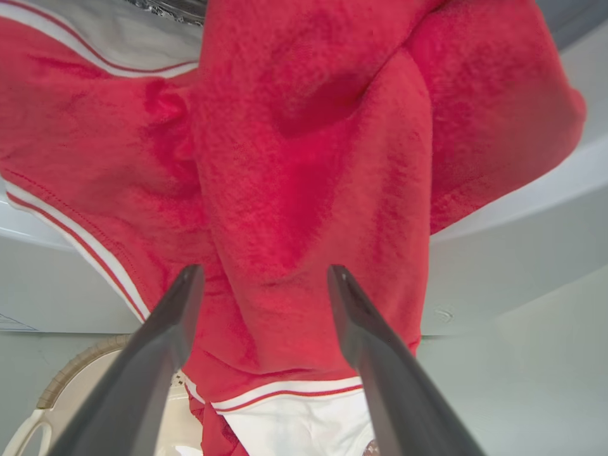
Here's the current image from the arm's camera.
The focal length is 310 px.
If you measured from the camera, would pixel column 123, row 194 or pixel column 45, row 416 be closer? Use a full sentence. Depth-wise, of pixel column 123, row 194 and pixel column 45, row 416, the nearer is pixel column 123, row 194.
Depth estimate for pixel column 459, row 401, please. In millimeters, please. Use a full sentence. Pixel column 459, row 401 has a depth from the camera of 445 mm.
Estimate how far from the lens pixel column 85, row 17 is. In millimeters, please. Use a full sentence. Relative to the camera, pixel column 85, row 17 sits at a depth of 117 mm.
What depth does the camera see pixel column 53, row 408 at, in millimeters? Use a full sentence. From the viewpoint of this photo, pixel column 53, row 408 is 203 mm away.
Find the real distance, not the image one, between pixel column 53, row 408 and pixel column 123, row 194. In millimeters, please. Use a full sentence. Taking depth into account, pixel column 53, row 408 and pixel column 123, row 194 are 198 mm apart.
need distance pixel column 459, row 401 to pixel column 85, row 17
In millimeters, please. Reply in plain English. Straight-line distance, pixel column 459, row 401 to pixel column 85, row 17: 558 mm.
